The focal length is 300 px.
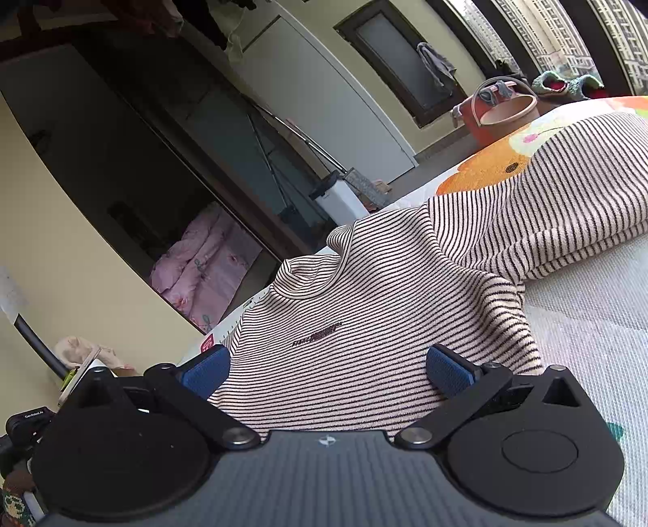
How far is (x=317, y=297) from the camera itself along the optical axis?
28.8cm

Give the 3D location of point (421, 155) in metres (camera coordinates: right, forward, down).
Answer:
(0.676, 1.988, -0.867)

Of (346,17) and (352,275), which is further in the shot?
(346,17)

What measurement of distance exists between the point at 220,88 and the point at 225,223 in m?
1.05

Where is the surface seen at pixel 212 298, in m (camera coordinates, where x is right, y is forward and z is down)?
(-0.695, 1.724, 0.142)

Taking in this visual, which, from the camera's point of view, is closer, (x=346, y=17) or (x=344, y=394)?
(x=344, y=394)

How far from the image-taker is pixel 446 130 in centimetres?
184.9

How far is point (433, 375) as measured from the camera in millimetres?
128

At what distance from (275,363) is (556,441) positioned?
0.24 meters

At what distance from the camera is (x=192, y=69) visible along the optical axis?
5.643 feet

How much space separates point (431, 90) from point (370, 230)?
2020 mm

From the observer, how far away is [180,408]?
6.4 cm

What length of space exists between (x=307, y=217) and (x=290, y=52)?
1.24 metres

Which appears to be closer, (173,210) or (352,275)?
(352,275)

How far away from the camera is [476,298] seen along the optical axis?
0.14 metres

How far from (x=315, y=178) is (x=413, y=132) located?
2.650ft

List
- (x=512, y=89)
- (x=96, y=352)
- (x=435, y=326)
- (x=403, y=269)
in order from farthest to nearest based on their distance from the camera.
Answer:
(x=512, y=89), (x=96, y=352), (x=403, y=269), (x=435, y=326)

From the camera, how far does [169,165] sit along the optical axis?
1.71m

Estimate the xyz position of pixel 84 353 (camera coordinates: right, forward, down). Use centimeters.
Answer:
(-50.6, 46.0, 16.3)

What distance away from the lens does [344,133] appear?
6.495 feet

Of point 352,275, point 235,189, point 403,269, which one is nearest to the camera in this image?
point 403,269

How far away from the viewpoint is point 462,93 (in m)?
1.65

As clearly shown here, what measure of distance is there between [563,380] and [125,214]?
7.632ft
